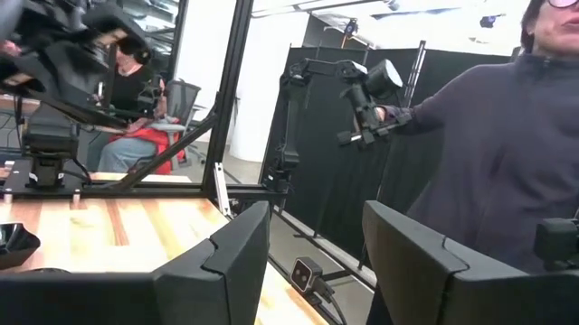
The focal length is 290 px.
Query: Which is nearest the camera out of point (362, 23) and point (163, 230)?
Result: It looks like point (163, 230) is nearer.
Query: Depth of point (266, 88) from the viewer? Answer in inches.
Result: 144.3 inches or so.
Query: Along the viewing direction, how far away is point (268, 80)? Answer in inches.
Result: I'd estimate 143.9 inches.
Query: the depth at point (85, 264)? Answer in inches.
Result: Maybe 17.8 inches.
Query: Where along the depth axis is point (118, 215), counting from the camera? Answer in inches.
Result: About 24.1 inches from the camera.
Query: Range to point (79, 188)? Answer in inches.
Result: 25.0 inches or so.
